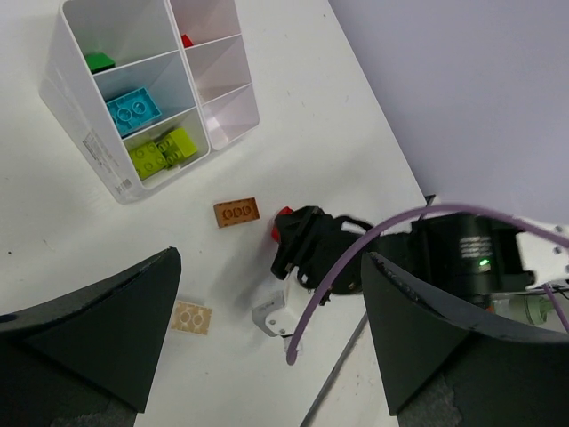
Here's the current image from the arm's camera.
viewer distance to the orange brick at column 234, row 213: 18 inches
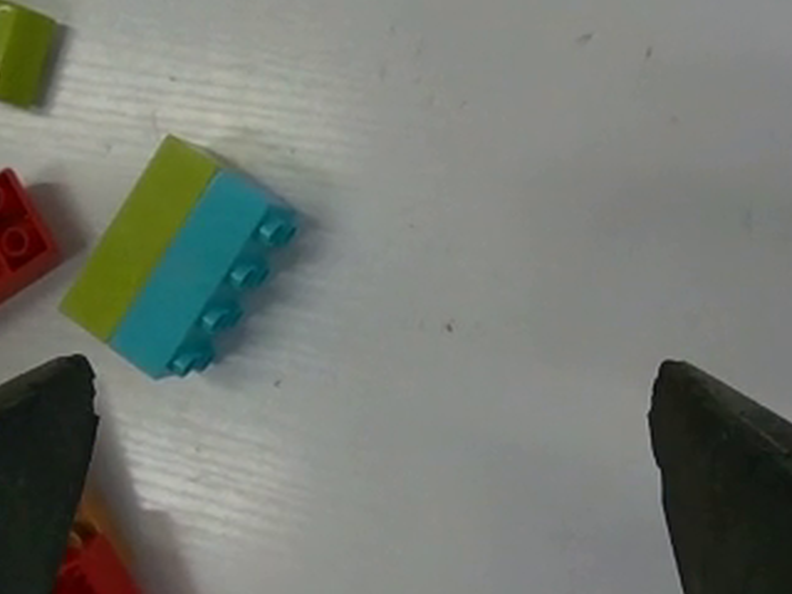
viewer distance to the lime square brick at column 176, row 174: 11 inches
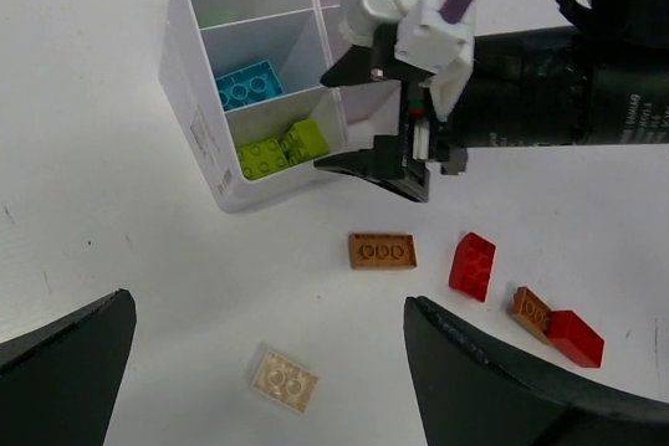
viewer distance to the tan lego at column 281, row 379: 15 inches
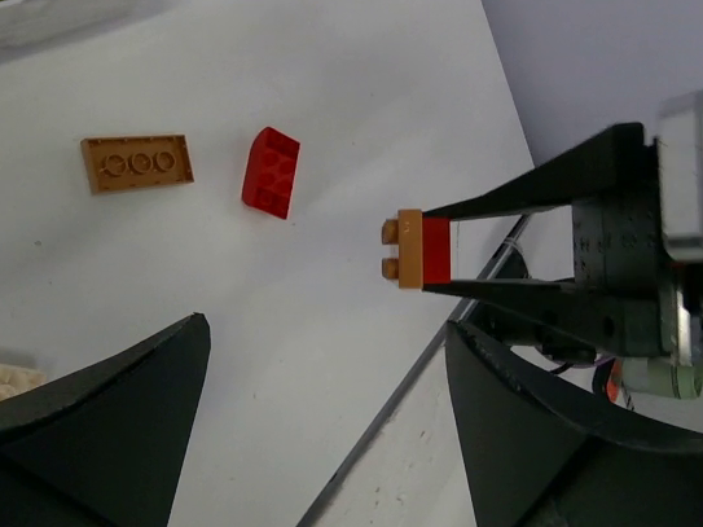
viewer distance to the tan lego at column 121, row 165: 12 inches
